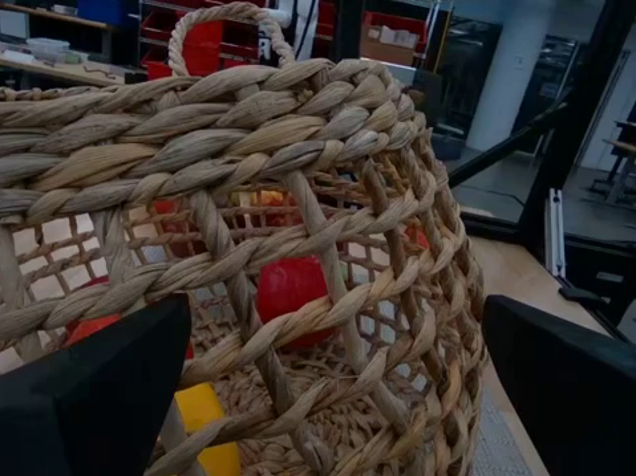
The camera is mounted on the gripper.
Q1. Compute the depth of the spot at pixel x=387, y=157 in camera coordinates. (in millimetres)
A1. 166

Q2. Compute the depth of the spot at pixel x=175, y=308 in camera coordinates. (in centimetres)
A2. 9.6

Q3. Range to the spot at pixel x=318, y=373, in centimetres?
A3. 34.4

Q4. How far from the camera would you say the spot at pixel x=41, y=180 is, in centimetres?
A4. 11.8

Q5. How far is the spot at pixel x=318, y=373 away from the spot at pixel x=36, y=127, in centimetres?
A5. 27.6

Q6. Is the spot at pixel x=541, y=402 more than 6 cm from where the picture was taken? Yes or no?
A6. Yes

